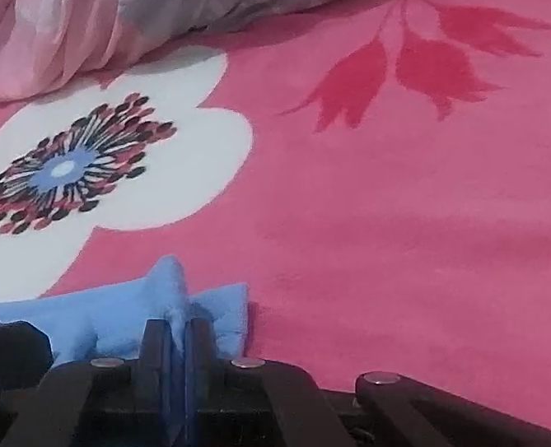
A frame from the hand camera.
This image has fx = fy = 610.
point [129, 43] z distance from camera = 38.7cm.
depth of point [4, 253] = 27.4cm.
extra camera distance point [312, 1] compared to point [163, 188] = 8.8cm.
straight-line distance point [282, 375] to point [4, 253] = 21.9cm.
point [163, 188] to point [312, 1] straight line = 16.5cm.
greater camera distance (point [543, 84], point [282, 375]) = Point [543, 84].
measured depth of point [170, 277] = 17.7cm.
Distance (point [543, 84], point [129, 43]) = 26.7cm.
